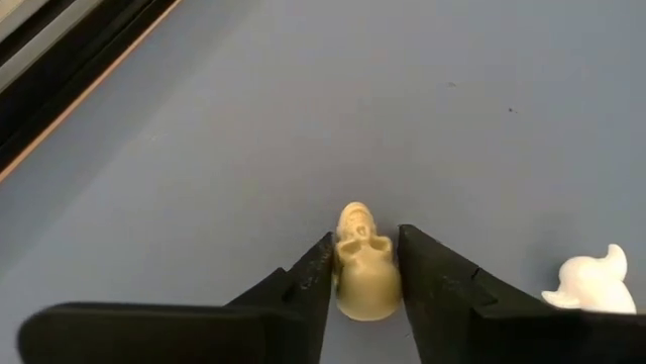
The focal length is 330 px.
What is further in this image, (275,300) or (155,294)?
(155,294)

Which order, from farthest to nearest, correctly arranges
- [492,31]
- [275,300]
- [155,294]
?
1. [492,31]
2. [155,294]
3. [275,300]

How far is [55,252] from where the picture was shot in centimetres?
10.2

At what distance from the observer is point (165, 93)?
0.114m

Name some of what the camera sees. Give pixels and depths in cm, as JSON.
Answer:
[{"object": "cream skull", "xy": [360, 262], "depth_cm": 8.6}]

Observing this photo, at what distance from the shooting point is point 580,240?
10.8 cm

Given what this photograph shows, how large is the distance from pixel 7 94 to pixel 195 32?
6.1cm

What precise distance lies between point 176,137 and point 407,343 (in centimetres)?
10.1

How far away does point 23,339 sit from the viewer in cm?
3.6

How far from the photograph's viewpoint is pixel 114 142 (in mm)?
110

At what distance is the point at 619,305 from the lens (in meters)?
0.098

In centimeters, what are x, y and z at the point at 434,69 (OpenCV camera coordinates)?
(4.0, -4.2, 11.9)

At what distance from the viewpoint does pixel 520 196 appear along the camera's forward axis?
11.0 centimetres

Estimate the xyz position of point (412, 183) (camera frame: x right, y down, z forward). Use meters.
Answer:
(0.029, -0.001, 0.110)

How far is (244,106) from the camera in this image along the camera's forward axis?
0.114m

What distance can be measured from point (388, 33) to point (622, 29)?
90 millimetres
